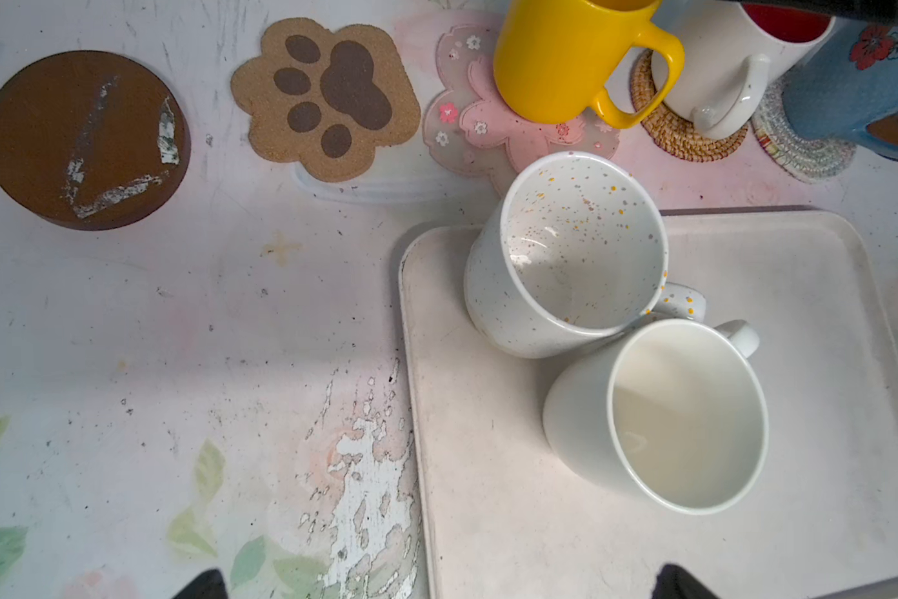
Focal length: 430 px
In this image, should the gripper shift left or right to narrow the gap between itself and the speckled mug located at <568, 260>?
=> right
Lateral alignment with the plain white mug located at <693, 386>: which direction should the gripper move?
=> right
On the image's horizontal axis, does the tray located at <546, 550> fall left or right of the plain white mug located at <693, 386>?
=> left
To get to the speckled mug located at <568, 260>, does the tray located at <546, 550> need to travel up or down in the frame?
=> up
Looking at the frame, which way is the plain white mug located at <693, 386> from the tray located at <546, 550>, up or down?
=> up
